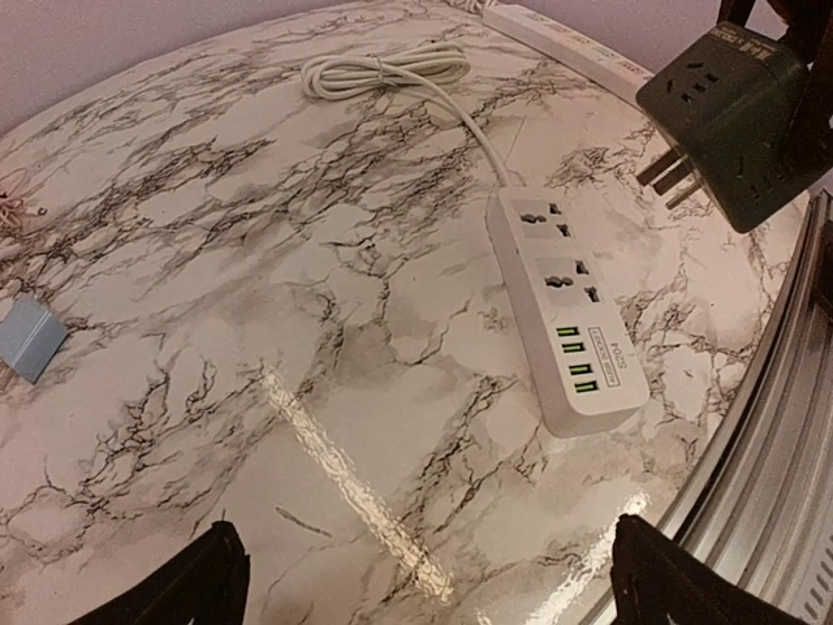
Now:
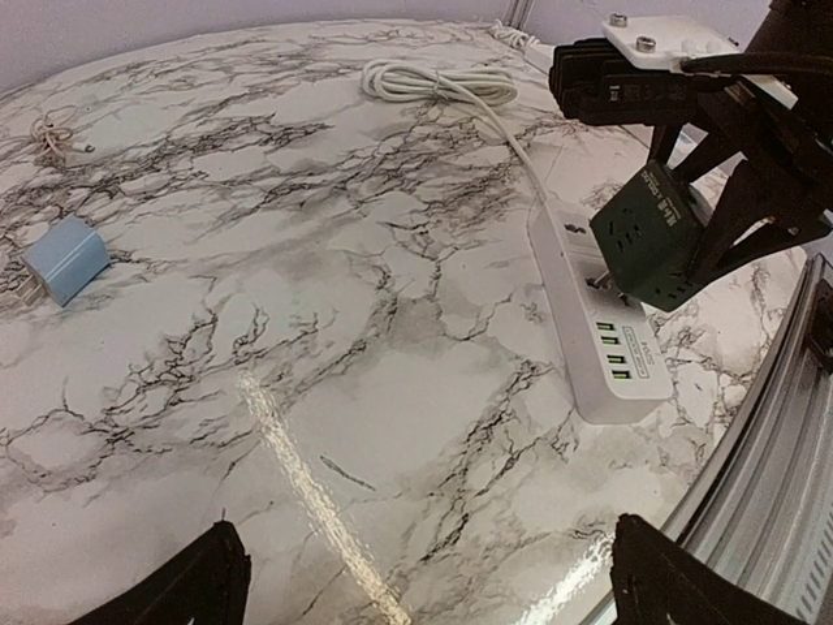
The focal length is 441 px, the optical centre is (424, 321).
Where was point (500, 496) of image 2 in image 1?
[461, 530]
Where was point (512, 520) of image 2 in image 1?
[474, 553]
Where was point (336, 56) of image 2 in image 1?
[280, 59]
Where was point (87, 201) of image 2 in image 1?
[44, 269]
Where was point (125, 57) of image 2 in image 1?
[72, 101]
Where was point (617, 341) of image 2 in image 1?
[582, 347]
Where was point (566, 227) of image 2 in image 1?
[523, 218]
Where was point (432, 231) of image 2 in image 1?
[379, 243]
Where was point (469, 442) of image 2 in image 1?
[425, 476]
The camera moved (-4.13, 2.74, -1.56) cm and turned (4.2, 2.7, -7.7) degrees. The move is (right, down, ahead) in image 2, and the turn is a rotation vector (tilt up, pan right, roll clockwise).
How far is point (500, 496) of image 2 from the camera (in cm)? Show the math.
In image 1: (461, 530)
Lens distortion: too large to triangulate
Depth by eye: about 19.4 cm
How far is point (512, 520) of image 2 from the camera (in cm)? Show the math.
In image 1: (474, 553)
Lens distortion: too large to triangulate
Depth by eye: about 18.7 cm
